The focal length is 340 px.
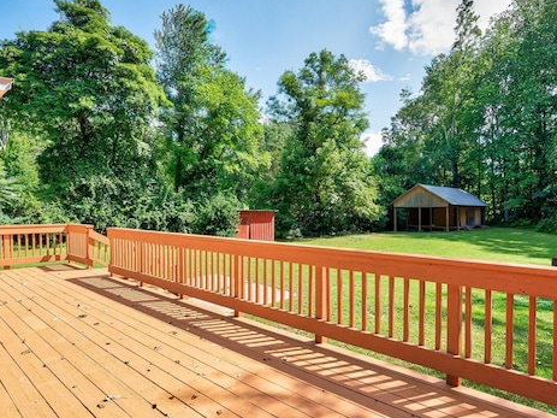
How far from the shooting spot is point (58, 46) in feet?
39.8

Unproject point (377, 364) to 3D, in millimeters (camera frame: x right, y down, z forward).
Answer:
(812, 1267, 2724)

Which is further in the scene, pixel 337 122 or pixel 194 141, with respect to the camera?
pixel 337 122

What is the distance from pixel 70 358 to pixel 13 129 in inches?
554

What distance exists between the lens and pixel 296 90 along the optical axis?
19744mm

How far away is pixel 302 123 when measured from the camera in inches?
783

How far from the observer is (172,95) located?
17180 mm

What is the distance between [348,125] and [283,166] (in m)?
4.53

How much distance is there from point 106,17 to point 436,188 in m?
19.9

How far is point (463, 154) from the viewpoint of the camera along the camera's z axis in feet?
93.3

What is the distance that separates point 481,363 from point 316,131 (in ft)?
59.3

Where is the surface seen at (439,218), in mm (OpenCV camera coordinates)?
(10956, 639, 22419)

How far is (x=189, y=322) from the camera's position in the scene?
3892 millimetres

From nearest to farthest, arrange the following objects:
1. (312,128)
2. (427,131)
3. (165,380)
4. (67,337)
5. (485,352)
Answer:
(485,352), (165,380), (67,337), (312,128), (427,131)

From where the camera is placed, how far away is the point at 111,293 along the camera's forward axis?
522 cm

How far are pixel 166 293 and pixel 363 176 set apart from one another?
669 inches

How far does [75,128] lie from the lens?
13.0 meters

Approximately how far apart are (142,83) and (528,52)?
2578 centimetres

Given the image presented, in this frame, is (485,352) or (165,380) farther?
(165,380)

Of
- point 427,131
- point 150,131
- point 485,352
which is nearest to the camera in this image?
point 485,352

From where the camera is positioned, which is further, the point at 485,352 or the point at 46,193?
the point at 46,193

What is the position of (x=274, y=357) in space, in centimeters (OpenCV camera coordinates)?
(-2, 128, 293)

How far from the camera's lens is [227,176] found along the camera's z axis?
18.2 m
